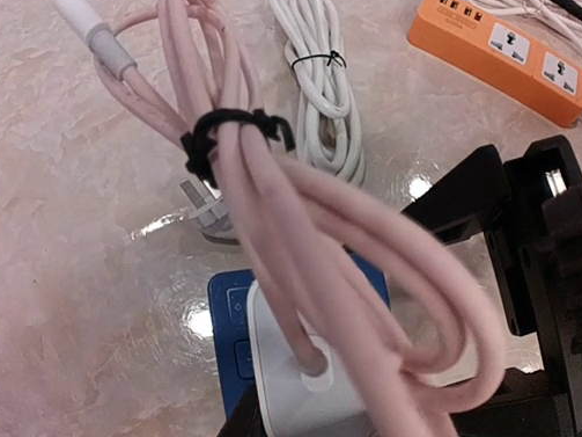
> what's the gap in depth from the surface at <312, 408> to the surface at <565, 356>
21 mm
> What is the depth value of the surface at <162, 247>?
239 mm
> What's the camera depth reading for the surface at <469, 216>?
133 mm
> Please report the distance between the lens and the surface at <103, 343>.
218 mm
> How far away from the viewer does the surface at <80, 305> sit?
224 mm
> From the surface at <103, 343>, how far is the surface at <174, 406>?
55 mm
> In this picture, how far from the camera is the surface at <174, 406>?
208 mm
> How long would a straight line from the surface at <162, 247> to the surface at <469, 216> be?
176 mm
